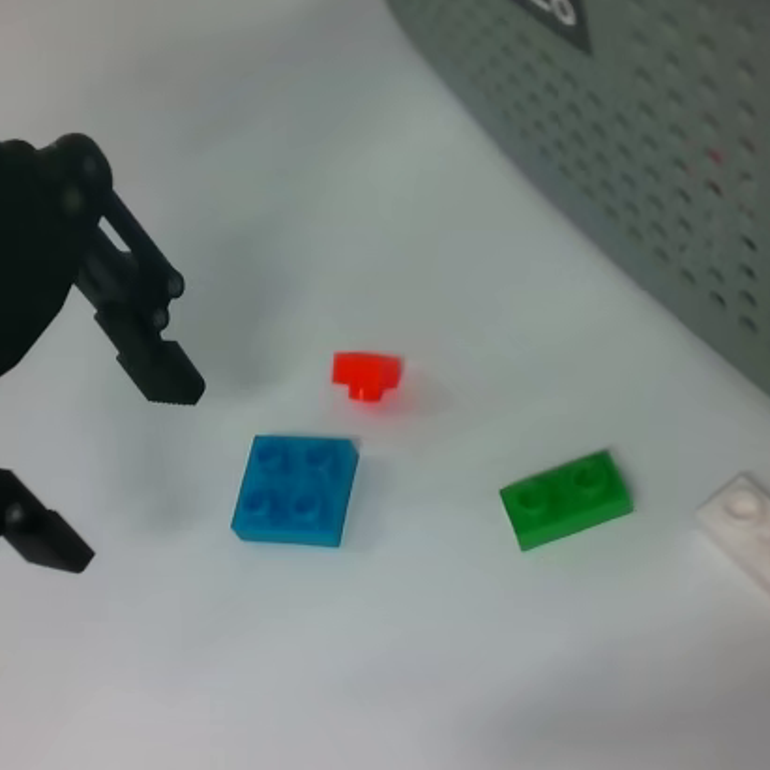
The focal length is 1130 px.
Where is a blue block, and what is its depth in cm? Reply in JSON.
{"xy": [295, 491], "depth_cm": 32.4}
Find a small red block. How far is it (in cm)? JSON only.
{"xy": [366, 371], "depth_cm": 33.6}
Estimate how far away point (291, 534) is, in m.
0.32
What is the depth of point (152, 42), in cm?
47.1
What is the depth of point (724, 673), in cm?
27.2
